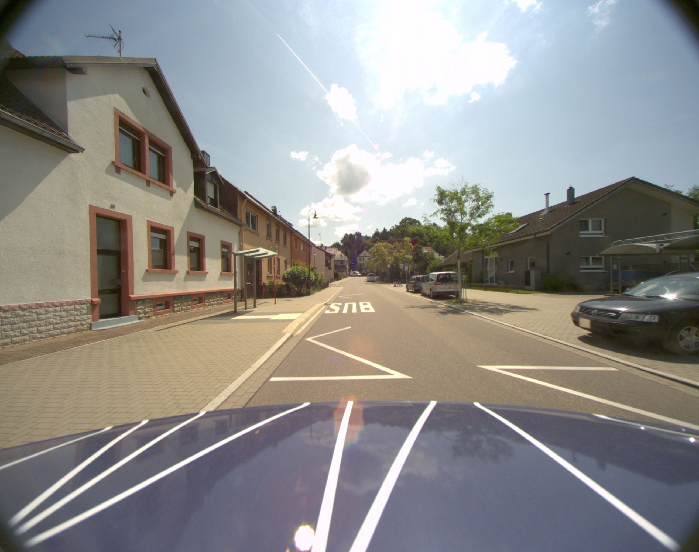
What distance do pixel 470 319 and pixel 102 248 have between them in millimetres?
12992

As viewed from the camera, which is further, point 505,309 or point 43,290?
point 505,309

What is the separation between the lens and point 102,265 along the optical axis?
777 cm

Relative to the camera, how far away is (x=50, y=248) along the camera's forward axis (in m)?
6.05

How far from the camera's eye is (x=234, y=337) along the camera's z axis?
6.56 meters

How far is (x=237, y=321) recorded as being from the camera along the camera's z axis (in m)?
8.86

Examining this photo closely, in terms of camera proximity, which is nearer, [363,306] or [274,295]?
[363,306]

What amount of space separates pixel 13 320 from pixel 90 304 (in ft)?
5.01

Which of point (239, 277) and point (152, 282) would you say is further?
point (239, 277)

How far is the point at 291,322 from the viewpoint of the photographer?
8.29 meters

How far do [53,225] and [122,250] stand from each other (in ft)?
6.10

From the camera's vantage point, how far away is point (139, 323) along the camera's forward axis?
27.4 feet

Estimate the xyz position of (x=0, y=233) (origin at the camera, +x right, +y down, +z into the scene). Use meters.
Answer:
(-7.42, -0.96, 5.21)

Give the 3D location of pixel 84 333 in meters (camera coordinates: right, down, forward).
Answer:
(-7.25, 1.49, 6.67)

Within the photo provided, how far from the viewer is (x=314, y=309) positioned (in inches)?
451

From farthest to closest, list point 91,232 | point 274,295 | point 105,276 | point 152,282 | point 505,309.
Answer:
point 274,295
point 505,309
point 152,282
point 105,276
point 91,232

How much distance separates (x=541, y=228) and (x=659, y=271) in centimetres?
721

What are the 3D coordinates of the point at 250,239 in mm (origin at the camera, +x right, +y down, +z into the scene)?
(-6948, -2742, 17079)

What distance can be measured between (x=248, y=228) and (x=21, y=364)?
1374 cm

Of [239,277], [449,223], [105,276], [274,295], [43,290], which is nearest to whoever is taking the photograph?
[43,290]

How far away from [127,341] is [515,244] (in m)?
26.0

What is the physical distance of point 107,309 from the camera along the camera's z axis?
7989mm

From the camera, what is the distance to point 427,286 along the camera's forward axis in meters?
16.8
